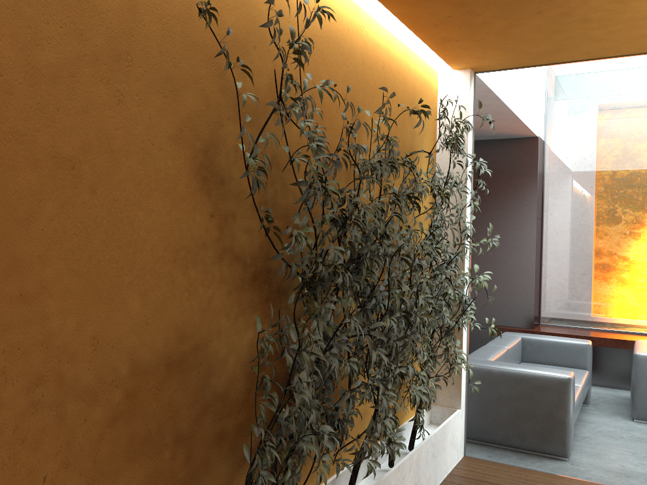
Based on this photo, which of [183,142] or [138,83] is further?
[183,142]

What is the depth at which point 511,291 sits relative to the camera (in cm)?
734

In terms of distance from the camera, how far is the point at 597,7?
3198 millimetres

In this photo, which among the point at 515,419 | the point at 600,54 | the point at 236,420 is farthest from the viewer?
the point at 515,419

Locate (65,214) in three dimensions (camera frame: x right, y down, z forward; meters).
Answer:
(-0.73, -0.08, 1.65)

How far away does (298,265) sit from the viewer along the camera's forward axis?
2422mm

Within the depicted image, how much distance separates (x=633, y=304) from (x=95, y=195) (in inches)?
277

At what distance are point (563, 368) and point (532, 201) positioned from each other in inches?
86.6

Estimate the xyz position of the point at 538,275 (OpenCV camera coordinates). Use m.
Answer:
(2.78, 0.43, 7.47)

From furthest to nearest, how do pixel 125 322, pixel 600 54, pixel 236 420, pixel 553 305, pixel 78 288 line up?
pixel 553 305
pixel 600 54
pixel 236 420
pixel 125 322
pixel 78 288

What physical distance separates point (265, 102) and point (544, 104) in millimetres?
6066

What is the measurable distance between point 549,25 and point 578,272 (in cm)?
467

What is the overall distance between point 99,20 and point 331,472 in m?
2.46

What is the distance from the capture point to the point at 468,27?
140 inches

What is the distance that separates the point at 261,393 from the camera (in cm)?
252

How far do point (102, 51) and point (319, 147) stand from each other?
1001 millimetres

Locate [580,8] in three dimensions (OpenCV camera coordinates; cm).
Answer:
(143, -130, 322)

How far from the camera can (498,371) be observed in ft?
15.6

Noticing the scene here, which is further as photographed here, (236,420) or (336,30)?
(336,30)

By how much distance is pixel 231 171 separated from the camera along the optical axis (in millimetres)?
2298

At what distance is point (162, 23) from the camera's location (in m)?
1.95

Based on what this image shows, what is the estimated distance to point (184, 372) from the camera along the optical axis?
6.88 feet

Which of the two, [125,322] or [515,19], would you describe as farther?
[515,19]
